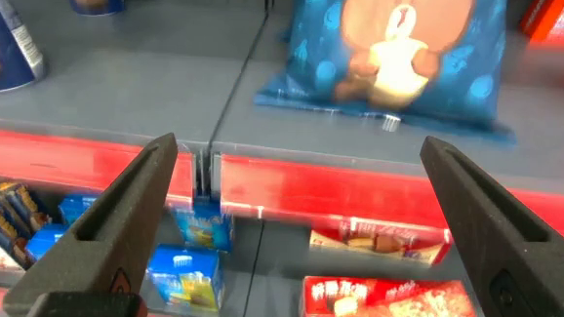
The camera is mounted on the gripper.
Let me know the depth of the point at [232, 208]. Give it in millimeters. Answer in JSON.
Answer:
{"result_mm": 262}
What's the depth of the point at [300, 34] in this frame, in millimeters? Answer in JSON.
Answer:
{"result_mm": 278}
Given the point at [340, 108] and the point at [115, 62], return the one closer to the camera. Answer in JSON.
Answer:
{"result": "point at [340, 108]"}
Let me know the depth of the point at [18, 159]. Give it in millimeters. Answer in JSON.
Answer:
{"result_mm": 268}
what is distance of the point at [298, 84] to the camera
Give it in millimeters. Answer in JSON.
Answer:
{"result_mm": 287}
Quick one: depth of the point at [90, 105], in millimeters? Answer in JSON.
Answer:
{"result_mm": 286}
